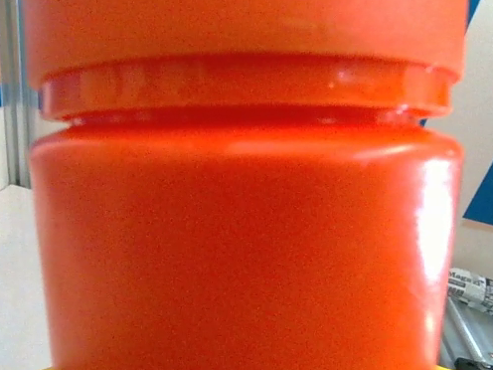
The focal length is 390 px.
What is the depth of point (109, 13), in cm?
4.4
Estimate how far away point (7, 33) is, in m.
0.592
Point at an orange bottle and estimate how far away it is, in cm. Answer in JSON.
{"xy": [246, 191], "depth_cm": 4.4}
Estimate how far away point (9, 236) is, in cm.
55.5
